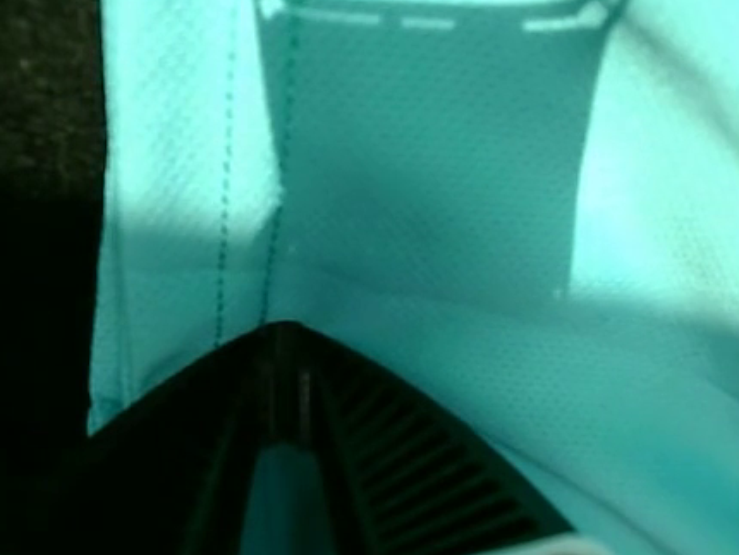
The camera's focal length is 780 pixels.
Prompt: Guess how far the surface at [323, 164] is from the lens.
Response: 0.115 m

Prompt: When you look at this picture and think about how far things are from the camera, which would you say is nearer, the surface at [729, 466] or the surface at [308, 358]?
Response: The surface at [308, 358]

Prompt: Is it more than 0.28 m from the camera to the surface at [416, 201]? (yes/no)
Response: No

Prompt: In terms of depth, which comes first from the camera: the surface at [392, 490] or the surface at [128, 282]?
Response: The surface at [392, 490]

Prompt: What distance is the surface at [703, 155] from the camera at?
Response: 0.121 m

